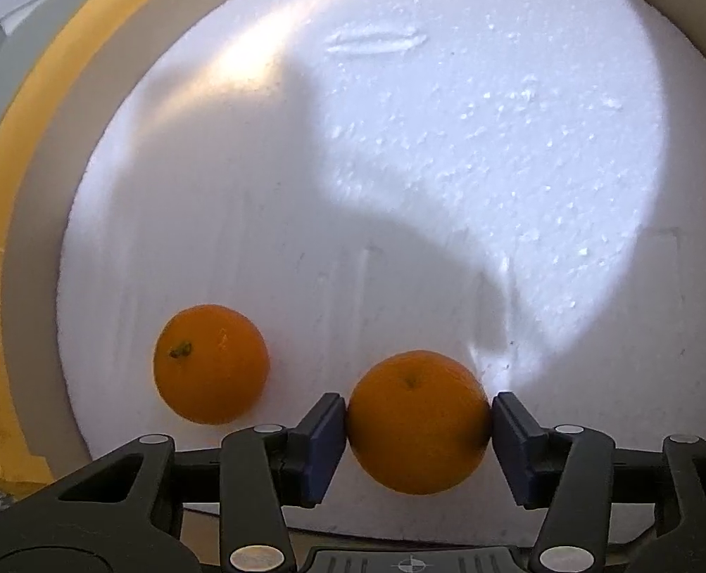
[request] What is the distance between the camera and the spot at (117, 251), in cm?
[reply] Somewhere near 25.5cm.
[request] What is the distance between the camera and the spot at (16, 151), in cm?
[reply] Somewhere near 23.3cm.
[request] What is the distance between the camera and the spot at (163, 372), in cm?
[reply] Somewhere near 18.0cm.
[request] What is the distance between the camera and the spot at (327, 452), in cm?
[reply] Somewhere near 11.6cm.
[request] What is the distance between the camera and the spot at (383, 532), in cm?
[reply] Somewhere near 17.5cm.
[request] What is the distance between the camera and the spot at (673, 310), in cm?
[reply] Somewhere near 16.8cm.
